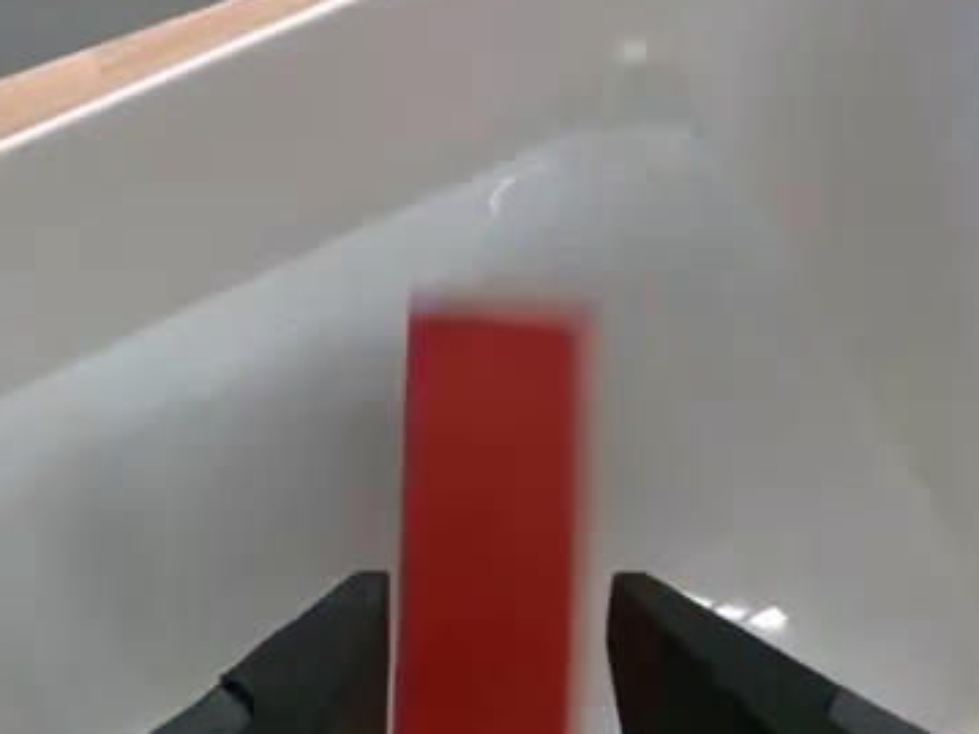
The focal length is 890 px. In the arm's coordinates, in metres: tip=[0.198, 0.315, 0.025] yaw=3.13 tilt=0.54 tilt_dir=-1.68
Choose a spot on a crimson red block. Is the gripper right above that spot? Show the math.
Crimson red block: pixel (492, 579)
Where the gripper would land: (515, 618)
Offset right in the picture ≈ -0.003 m
Offset up in the picture ≈ 0.004 m
Picture right, in the arm's axes = (cos(yaw), sin(yaw)) = (cos(3.13), sin(3.13)) = (-1.000, 0.012)
Picture up, in the arm's axes = (-sin(yaw), cos(yaw)) = (-0.012, -1.000)
Move = offset right × picture right + offset up × picture up = -0.003 × (-1.000, 0.012) + 0.004 × (-0.012, -1.000) = (0.003, -0.004) m
New position = tip + move = (0.198, 0.315) + (0.003, -0.004) = (0.201, 0.311) m
Length of the move = √(0.003² + (-0.004)²) = 0.005 m
Lined up (within 0.02 m)? 0.005 < 0.02, so yes
